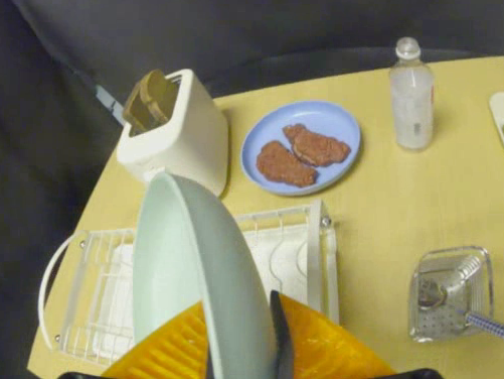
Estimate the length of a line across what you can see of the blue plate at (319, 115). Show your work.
Real size ≈ 20.2 cm
Opposite edges: (241, 148), (359, 148)
Size in the image = 359 − 241 = 118 px
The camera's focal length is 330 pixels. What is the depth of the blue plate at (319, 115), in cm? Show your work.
Depth = focal length × real size ÷ size in the image = 330 × 20.2 ÷ 118 = 56.5 cm
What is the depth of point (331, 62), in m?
0.757
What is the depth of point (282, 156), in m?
0.532
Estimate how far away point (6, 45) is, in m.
0.591
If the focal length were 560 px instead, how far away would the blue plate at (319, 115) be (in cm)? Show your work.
Depth = focal length × real size ÷ size in the image = 560 × 20.2 ÷ 118 = 95.9 cm
